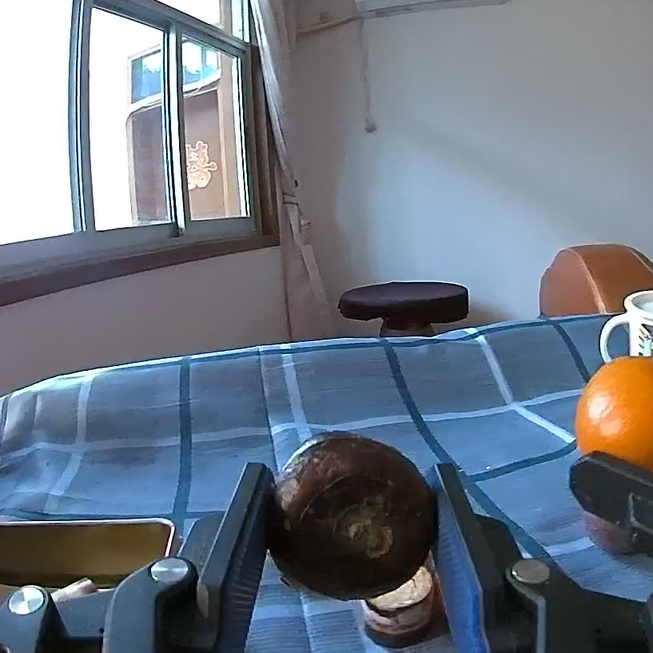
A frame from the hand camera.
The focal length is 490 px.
Prompt: If the small orange near (635, 413) is dragged toward the dark brown fruit near (350, 511), which side of the small orange near (635, 413) leads, left or right?
Response: Left.

Prompt: If you cropped inward from the left edge of this photo, which would be cut off first, the small orange near (635, 413) or the dark brown fruit near (350, 511)?
Response: The dark brown fruit.

